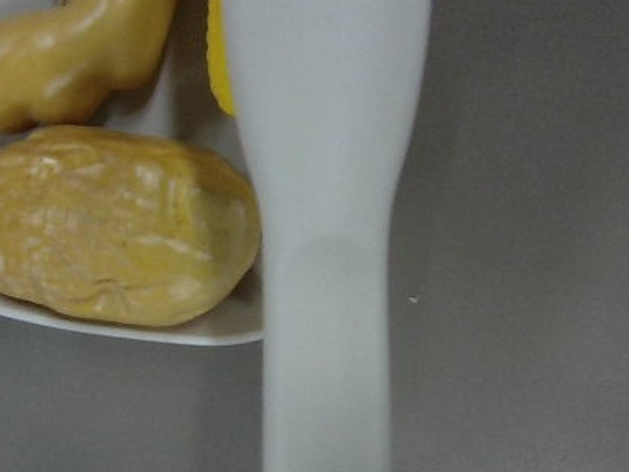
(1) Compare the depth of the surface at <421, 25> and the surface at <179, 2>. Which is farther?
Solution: the surface at <179, 2>
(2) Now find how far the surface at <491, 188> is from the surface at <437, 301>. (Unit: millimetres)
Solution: about 40 mm
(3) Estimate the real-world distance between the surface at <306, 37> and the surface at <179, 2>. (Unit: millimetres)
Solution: about 126 mm
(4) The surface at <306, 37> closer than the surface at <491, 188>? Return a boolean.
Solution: true
